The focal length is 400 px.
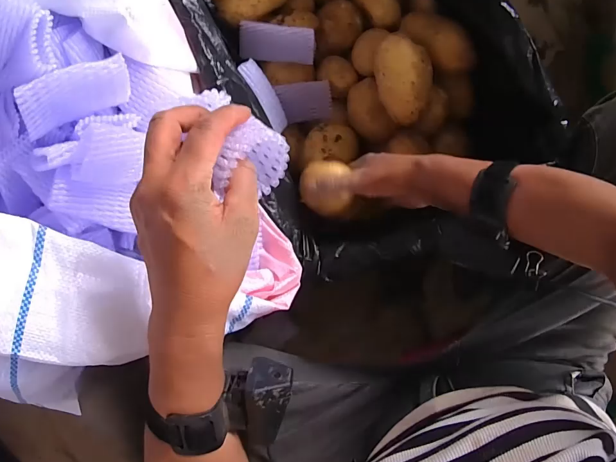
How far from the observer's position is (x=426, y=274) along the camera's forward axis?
0.653m

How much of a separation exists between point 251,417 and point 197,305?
0.103 meters

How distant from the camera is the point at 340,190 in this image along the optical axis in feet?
1.282

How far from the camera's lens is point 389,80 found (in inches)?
16.68

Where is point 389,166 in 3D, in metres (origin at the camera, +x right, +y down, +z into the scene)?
(0.078, -0.060, 0.366)

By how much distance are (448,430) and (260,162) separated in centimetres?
24.2

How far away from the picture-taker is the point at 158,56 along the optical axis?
1.081ft

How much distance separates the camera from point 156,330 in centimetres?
21.4

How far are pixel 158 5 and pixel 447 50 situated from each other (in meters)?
0.333

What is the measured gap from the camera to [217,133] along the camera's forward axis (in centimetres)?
19.8

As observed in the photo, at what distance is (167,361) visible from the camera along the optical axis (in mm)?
210

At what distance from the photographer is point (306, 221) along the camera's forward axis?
17.43 inches

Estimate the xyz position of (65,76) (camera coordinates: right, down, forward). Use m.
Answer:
(-0.193, -0.124, 0.255)

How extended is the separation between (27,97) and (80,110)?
56 mm

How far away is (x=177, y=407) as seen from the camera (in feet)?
0.701

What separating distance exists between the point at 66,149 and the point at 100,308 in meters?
0.134

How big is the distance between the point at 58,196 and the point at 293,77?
0.339 metres

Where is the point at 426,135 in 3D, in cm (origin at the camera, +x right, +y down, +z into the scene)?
(15.6, -12.3, 48.9)
